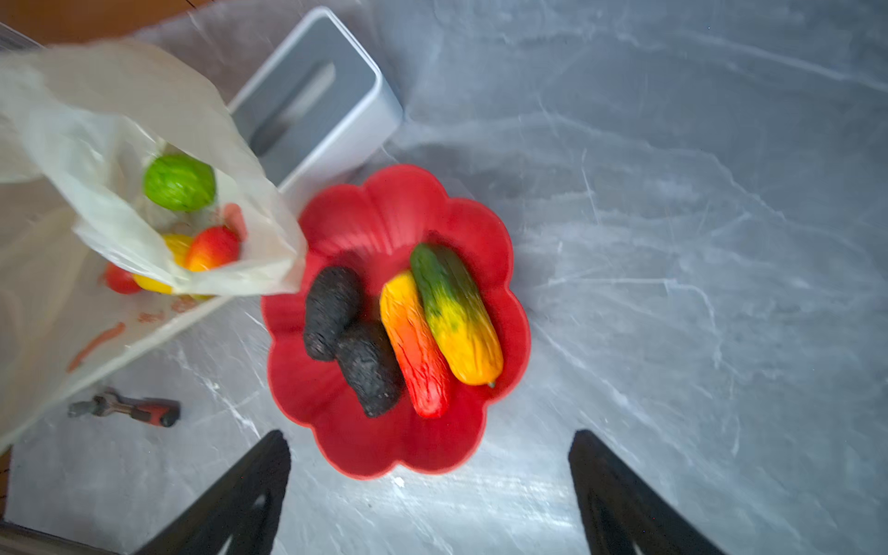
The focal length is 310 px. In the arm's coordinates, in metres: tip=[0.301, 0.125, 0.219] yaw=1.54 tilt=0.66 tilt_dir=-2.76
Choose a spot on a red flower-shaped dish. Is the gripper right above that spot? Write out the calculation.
Red flower-shaped dish: at (365, 226)
Going straight down, the gripper lands at: (489, 366)
Gap right in the image ≈ -0.127 m
Gap up in the image ≈ 0.120 m
Image right, in the arm's axes = (cos(yaw), sin(yaw)) = (cos(1.54), sin(1.54)) = (0.031, 1.000)
Image up, in the arm's axes = (-sin(yaw), cos(yaw)) = (-1.000, 0.031)
Move = gap right * image right + gap up * image up = -0.127 * (0.031, 1.000) + 0.120 * (-1.000, 0.031) = (-0.124, -0.123) m
New position = tip + move = (0.301, 0.125) + (-0.124, -0.123) = (0.177, 0.002) m
Length of the move = sqrt((-0.124)^2 + (-0.123)^2) = 0.175 m
Lined up (within 0.02 m)? 0.175 >= 0.02, so no
